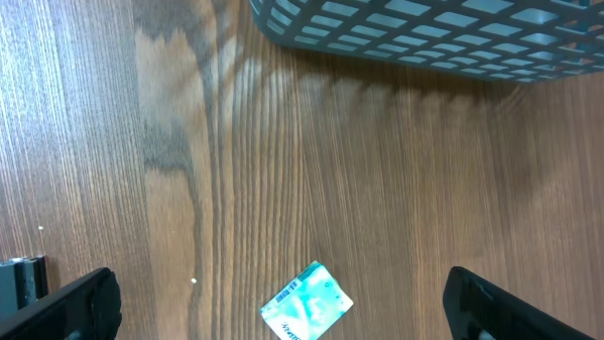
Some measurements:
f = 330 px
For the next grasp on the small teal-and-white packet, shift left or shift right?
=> right
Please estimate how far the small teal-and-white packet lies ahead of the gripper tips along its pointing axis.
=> 14.9 centimetres
